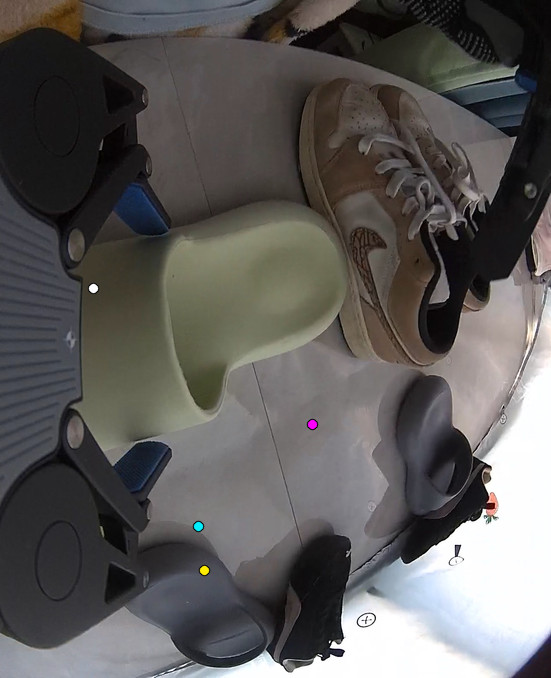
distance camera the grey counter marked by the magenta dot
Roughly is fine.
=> 25cm.
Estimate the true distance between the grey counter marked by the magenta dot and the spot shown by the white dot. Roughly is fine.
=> 20cm.
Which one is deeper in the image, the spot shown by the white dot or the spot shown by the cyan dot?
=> The spot shown by the cyan dot.
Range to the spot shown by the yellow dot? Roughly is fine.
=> 20cm.
